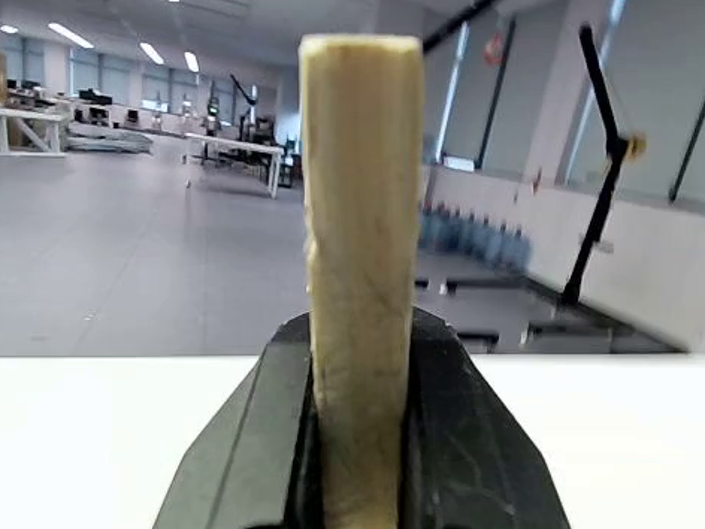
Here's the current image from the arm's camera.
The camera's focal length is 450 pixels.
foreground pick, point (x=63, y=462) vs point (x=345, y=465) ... point (x=345, y=465)
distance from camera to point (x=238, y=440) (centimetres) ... 6.1
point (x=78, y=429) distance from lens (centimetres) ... 36.7
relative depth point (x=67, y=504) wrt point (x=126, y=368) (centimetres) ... -16.2
